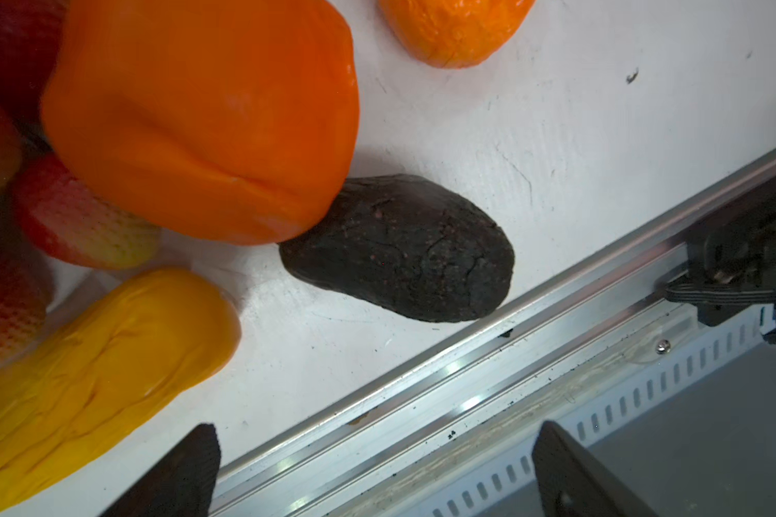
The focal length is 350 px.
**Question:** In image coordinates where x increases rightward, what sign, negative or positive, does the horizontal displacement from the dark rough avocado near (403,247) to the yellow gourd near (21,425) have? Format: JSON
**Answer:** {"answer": "negative"}

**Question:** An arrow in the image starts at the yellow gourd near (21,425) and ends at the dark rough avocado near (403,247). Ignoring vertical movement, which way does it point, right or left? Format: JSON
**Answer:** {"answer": "right"}

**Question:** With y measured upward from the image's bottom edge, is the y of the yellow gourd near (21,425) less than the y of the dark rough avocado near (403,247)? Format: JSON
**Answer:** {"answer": "yes"}

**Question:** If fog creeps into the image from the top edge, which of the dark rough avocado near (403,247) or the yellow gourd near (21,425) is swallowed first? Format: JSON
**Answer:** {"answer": "the dark rough avocado"}

